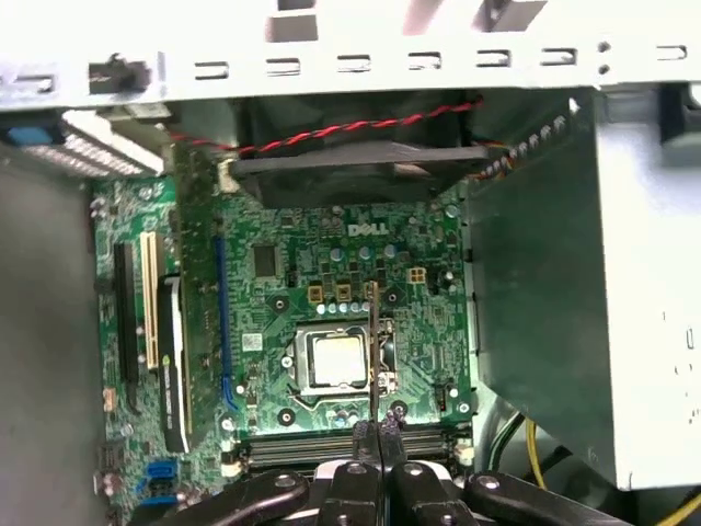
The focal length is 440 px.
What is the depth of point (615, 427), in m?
0.152
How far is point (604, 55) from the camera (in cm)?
13.8
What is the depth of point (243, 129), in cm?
15.1
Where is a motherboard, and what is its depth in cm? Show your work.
Location: (234, 300)
Opposite edges: (101, 335), (467, 331)
Size in pixels = √((467 - 101)² + (335 - 331)²) = 366 px
True size ≈ 24.4 cm
Depth = focal length × true size / size in pixels = 440 × 24.4 / 366 = 29.3 cm
